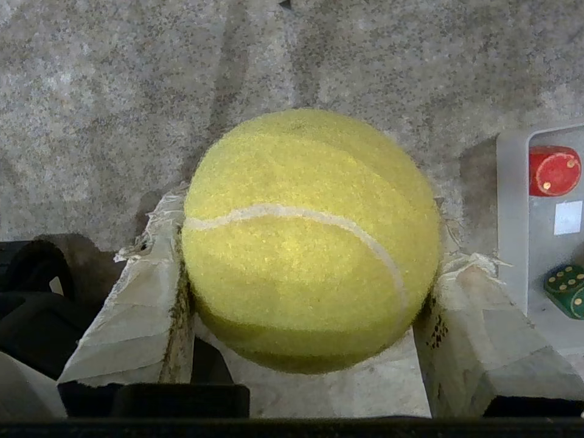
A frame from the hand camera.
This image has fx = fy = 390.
[request] Report the depth value at the dark green white-pipped die near (578, 291). (in centimeters) Just the number.
[reply] 47.4
[request] How far from the camera would you say point (550, 303) is? (in centimeters) Just the number.
[reply] 53.0
[request] How much distance separates the camera from point (365, 84)? (in centimeters) Just the number.
[reply] 45.1
[request] Measure the dark green white-pipped die near (578, 291) to point (550, 303), straight line. (in centimeters) Just the number.
[reply] 6.2
[request] Measure the straight-line distance from point (126, 114) to point (365, 84). (in centimeters) Just the number.
[reply] 28.3
